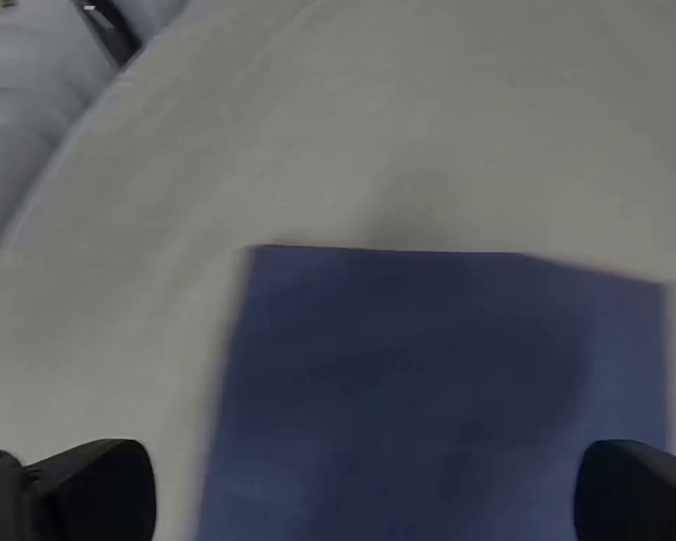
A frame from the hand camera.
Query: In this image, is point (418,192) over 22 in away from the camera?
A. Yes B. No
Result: B.
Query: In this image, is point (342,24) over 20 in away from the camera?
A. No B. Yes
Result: A.
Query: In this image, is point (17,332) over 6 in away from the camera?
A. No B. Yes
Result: B.
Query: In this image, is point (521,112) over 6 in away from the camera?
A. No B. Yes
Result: B.
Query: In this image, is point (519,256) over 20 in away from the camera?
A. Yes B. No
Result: B.
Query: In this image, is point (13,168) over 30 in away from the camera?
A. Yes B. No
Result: B.
